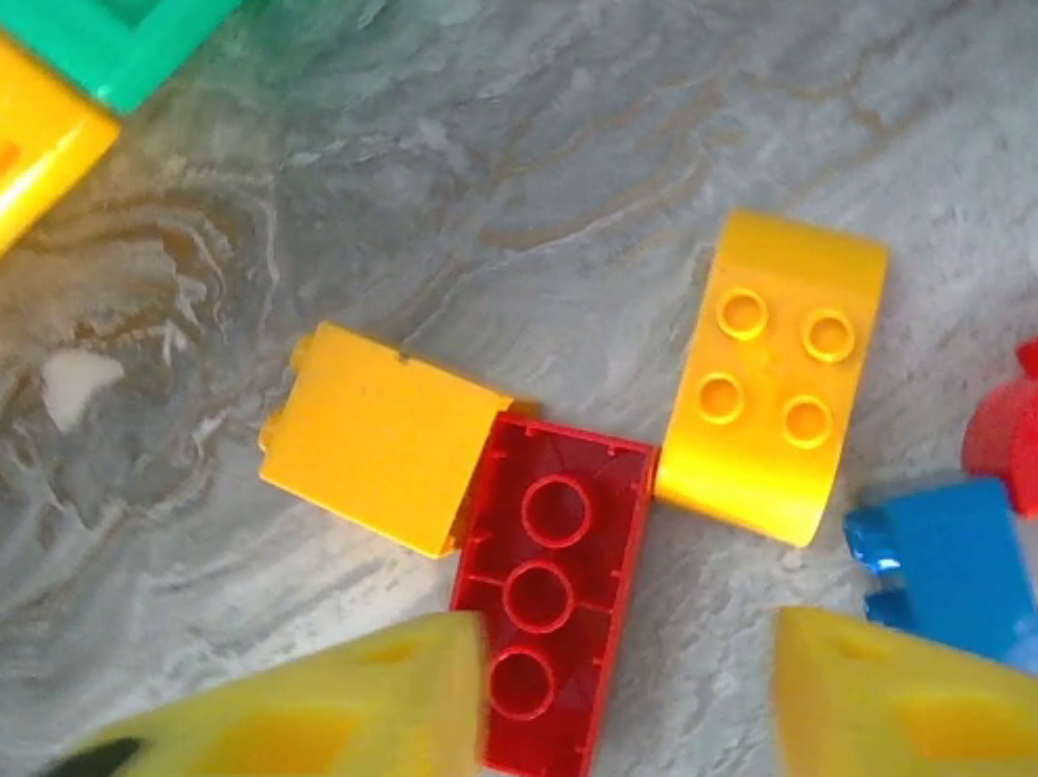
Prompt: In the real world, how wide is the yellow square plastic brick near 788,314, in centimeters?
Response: 3.1 centimeters

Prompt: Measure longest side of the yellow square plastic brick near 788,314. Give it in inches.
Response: 2.3 inches

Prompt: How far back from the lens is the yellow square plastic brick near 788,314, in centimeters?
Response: 15.2 centimeters

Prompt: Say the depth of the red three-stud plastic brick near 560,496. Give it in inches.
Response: 6.1 inches

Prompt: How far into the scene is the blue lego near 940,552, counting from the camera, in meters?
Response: 0.140 meters

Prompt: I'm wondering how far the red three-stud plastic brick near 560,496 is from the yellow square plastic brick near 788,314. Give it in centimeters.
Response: 5.5 centimeters

